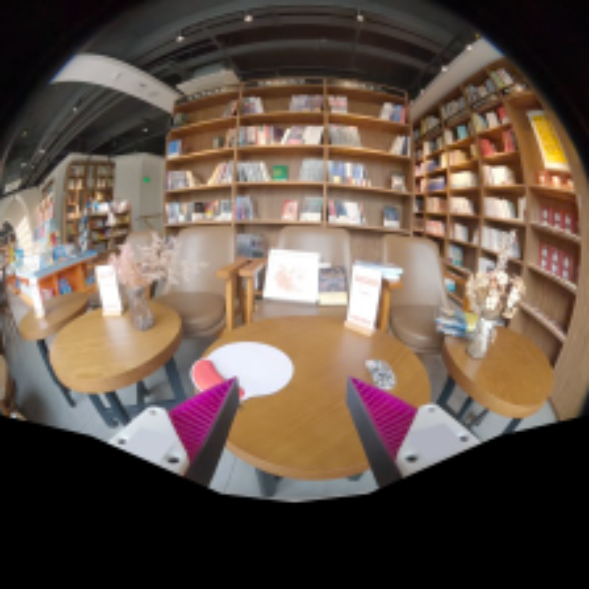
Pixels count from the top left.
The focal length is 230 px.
pixel of the round wooden table = 311,416
more distant of the spot at pixel 416,190 / the round white mouse mat = the spot at pixel 416,190
camera-to-white sign near 293,274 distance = 1.32 metres
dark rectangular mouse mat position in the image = no dark rectangular mouse mat visible
